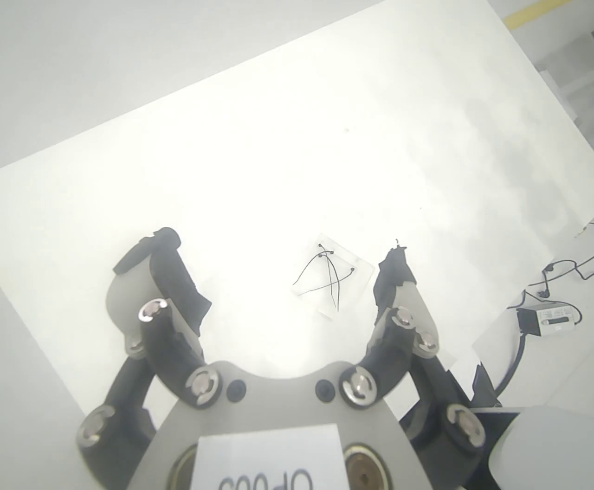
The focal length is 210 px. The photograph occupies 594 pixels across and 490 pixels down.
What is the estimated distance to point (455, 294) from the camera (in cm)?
34.4

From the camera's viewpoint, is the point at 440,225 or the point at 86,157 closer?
the point at 86,157

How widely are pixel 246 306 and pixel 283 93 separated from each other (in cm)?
35.0

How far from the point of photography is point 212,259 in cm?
29.5

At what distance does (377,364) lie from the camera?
0.068 m

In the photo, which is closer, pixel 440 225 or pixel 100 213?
pixel 100 213

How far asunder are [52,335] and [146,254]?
0.290m

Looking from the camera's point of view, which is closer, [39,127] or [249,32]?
[39,127]

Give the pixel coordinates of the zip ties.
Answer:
(327, 277)

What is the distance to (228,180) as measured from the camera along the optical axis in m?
0.315

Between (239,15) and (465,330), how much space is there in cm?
65.6

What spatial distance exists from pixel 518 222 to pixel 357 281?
0.343 meters

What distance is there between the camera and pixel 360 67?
376 millimetres

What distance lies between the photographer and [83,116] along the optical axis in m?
0.299

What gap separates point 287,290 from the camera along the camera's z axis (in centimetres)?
30.5

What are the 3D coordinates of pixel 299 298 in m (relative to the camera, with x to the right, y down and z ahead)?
(0.020, 0.082, 0.306)

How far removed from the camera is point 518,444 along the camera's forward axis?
0.275 m

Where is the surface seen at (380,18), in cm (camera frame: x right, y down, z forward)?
(18.0, -42.9, 39.5)
